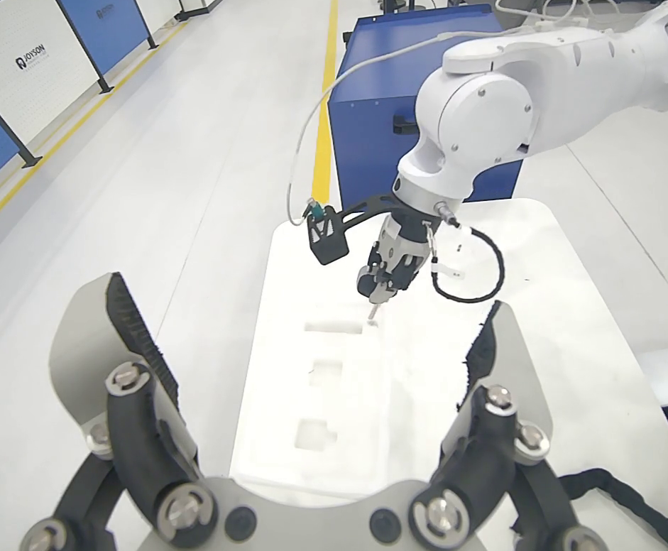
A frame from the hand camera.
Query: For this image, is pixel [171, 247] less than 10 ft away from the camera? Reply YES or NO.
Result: YES
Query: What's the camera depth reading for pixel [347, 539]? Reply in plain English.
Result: That's 0.2 ft.
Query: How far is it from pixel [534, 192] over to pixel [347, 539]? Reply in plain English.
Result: It comes to 6.2 ft.
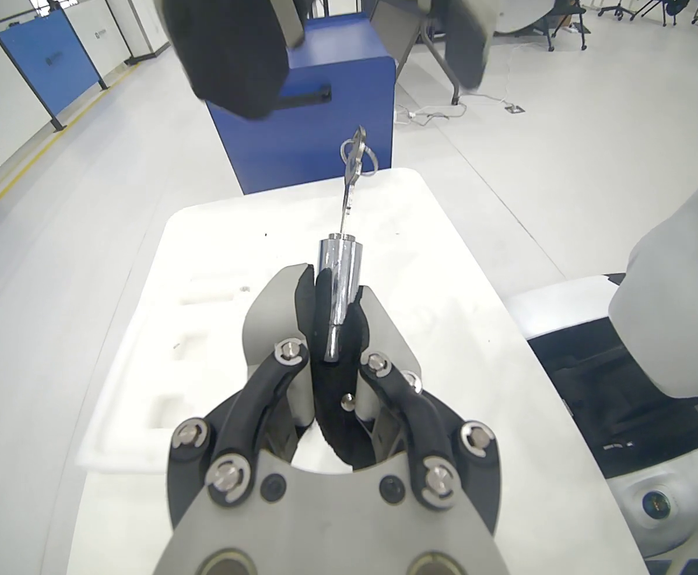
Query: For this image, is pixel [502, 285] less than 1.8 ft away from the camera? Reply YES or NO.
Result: NO
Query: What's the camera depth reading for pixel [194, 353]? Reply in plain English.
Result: That's 1.2 ft.
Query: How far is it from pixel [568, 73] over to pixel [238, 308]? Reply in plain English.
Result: It comes to 12.1 ft.
